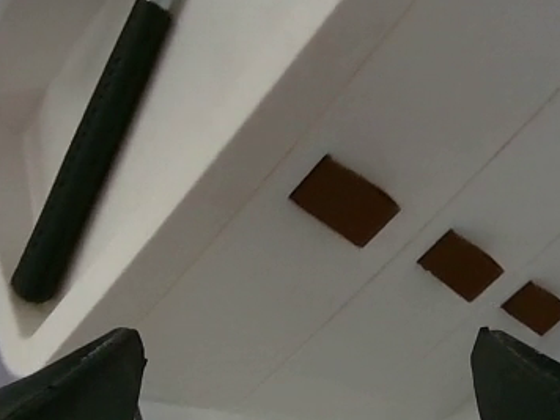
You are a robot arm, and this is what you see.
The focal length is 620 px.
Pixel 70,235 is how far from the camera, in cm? About 23.8 cm.
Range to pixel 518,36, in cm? 20.0 cm.
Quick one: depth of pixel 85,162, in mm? About 238 mm from the camera.
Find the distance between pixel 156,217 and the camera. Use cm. Maybe 19.9 cm.
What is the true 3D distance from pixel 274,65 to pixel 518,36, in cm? Straight line: 8.2 cm.
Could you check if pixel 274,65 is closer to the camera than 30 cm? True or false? True
